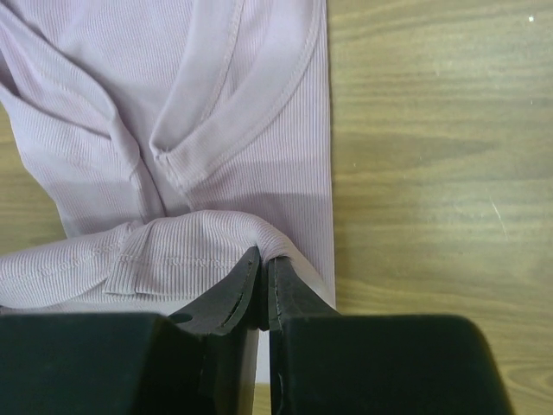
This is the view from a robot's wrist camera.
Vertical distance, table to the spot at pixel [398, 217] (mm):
0
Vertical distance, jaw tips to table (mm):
55
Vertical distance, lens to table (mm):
183
